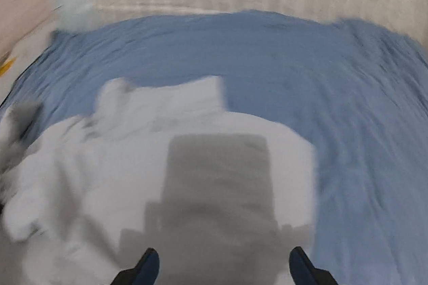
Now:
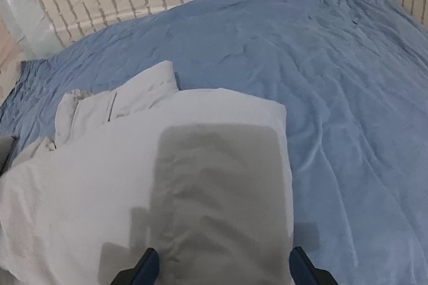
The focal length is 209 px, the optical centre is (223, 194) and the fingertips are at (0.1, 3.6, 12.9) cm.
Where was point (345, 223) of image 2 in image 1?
[344, 250]
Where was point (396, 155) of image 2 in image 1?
[393, 203]
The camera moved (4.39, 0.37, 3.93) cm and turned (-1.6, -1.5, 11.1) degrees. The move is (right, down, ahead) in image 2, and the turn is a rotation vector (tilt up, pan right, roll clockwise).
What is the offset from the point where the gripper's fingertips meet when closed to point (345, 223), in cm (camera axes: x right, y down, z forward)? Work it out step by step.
Match in image 1: (344, 250)
Lens distortion: too large to triangulate
Depth by eye ≈ 16.1 cm
Right of the camera ≈ 10.8 cm
Down from the camera ≈ 2.7 cm
Offset = (right, down, depth) − fingertips = (10.8, 2.7, 16.1) − (0.1, 3.6, 12.9) = (10.7, -0.9, 3.2) cm
If I closed now, would that point be between the fingertips? no
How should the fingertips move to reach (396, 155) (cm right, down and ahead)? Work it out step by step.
Match in image 1: (393, 203)
Lens distortion: too large to triangulate
Depth by eye ≈ 17.9 cm
Right of the camera ≈ 20.2 cm
Down from the camera ≈ -4.5 cm
Offset = (right, down, depth) − fingertips = (20.2, -4.5, 17.9) − (0.1, 3.6, 12.9) = (20.1, -8.1, 5.0) cm
If I closed now, would that point be between the fingertips? no
